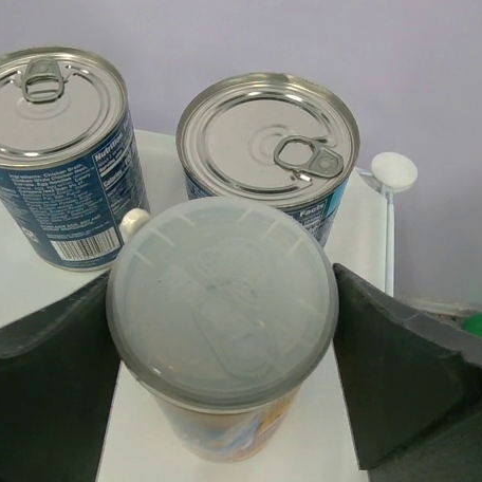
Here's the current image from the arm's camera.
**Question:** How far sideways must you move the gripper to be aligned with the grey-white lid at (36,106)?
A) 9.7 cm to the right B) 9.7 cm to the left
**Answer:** B

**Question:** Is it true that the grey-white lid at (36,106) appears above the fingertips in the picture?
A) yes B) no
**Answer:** A

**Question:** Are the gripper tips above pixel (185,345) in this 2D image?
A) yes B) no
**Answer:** A

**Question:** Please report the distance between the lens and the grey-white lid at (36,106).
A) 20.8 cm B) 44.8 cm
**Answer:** A

